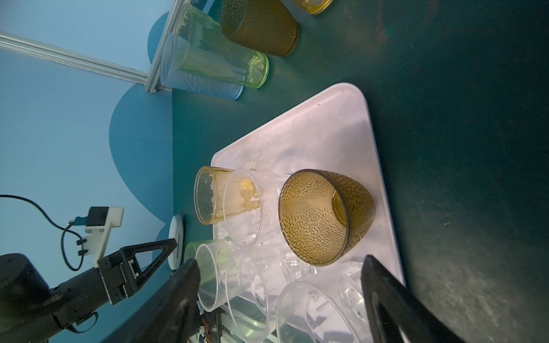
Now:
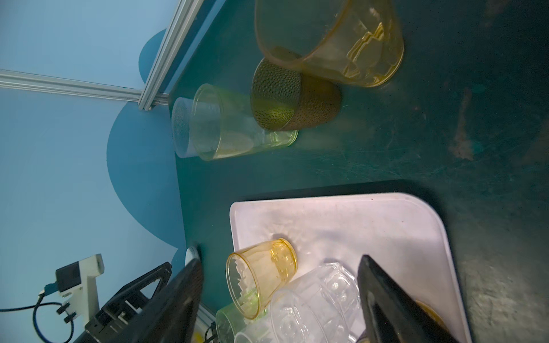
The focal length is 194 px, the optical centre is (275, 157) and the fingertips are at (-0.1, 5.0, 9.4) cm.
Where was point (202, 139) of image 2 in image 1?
[178, 58]
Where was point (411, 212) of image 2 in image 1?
[346, 103]
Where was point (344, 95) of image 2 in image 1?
[301, 26]
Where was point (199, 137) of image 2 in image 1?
[177, 58]
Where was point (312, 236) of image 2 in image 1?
[274, 160]
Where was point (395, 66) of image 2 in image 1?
out of view
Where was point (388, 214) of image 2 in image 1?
[330, 113]
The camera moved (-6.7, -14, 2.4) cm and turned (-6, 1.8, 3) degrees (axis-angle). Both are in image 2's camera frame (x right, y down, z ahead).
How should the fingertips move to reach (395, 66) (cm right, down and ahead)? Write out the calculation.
Same point in image 1: out of view, so can't triangulate
Depth by eye ≈ 19.8 cm
Right of the camera ≈ 12.2 cm
Down from the camera ≈ -8.7 cm
From the fingertips = (right, down, depth) - fingertips = (12.2, -8.7, 19.8) - (-0.1, 5.0, 9.4) = (12.3, -13.7, 10.4) cm
Is that point where the fingertips would close? no
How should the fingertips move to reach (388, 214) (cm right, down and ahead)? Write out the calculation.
Same point in image 1: (330, 113)
Lens distortion: small
Without the rotation = (330, 113) rotated by (6, -1.8, -3) degrees = (322, 89)
Parallax in y = 89 - 214 = -125 px
Pixels from centre = 89 - 157 = -68 px
Depth = (focal length * move down - pixels from centre * move ahead) / parallax = (194 * (-14) - (-68) * 2.4) / (-125) = (-2716 - (-163.2)) / (-125) = -2552.8 / (-125) = 20.4 cm
Right of the camera ≈ 11.8 cm
Down from the camera ≈ 5.7 cm
From the fingertips = (right, down, depth) - fingertips = (11.8, 5.7, 20.4) - (-0.1, 5.0, 9.4) = (11.9, 0.7, 11.0) cm
Is that point where the fingertips would close? no
